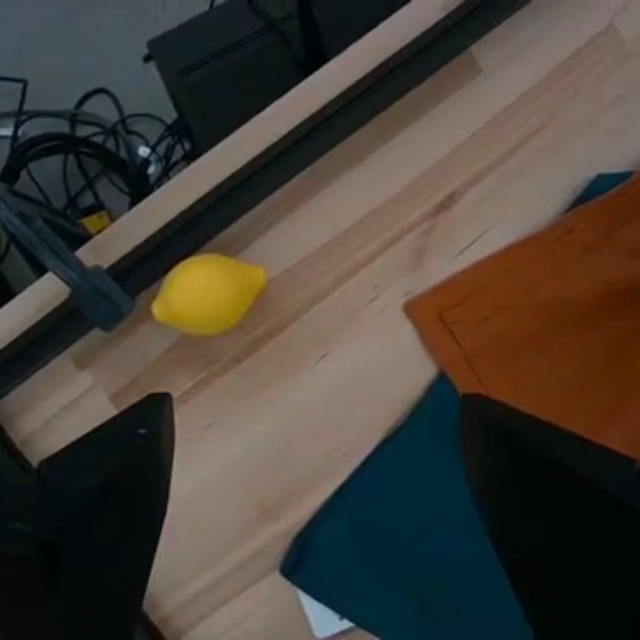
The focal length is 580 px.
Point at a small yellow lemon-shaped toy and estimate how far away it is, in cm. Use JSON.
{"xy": [214, 285], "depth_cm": 29.9}
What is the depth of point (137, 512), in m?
0.084
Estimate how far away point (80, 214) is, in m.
1.137
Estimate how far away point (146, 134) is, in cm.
115.7
